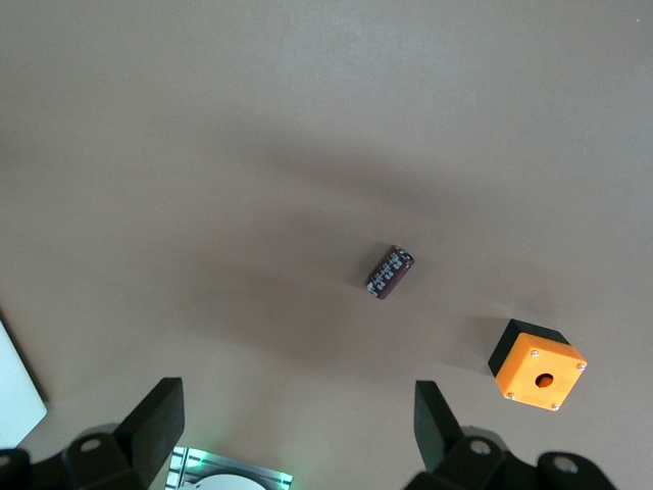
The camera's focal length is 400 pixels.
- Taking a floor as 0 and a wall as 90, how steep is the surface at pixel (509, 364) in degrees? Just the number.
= 89
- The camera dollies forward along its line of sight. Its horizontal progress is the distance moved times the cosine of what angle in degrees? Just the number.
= 68
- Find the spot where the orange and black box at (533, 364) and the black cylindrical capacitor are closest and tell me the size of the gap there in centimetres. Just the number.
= 15.6
